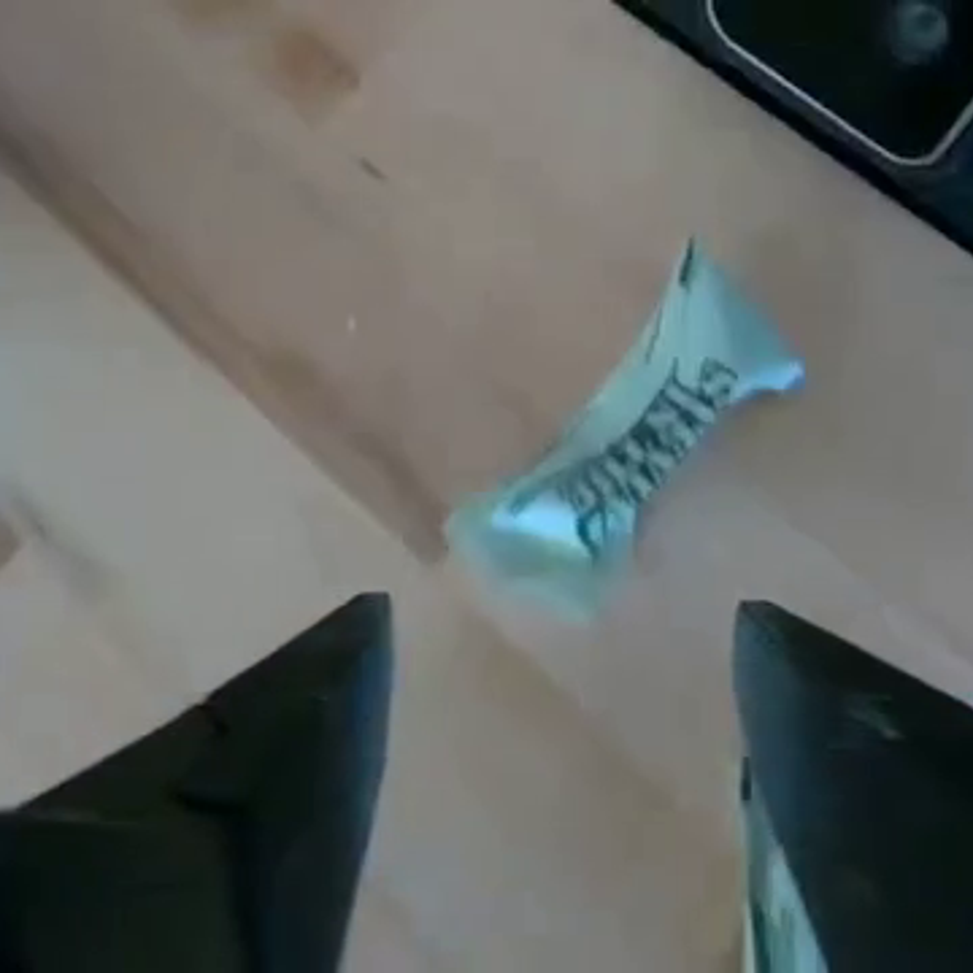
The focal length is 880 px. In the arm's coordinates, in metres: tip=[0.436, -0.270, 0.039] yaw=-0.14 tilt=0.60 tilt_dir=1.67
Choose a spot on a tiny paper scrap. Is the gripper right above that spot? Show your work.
Tiny paper scrap: pixel (541, 531)
Going straight down, the gripper lands at: (593, 658)
Error right in the image ~ -0.008 m
Error up in the image ~ 0.020 m
Image right, in the arm's axes = (cos(yaw), sin(yaw)) = (cos(-0.14), sin(-0.14)) = (0.990, -0.140)
Image up, in the arm's axes = (-sin(yaw), cos(yaw)) = (0.140, 0.990)
Move = error right * image right + error up * image up = -0.008 * (0.990, -0.140) + 0.020 * (0.140, 0.990) = (-0.005, 0.021) m
New position = tip + move = (0.436, -0.270) + (-0.005, 0.021) = (0.431, -0.249) m
Length of the move = sqrt((-0.005)**2 + 0.021**2) = 0.022 m
Lined up (within 0.02 m)? 0.022 >= 0.02, so no
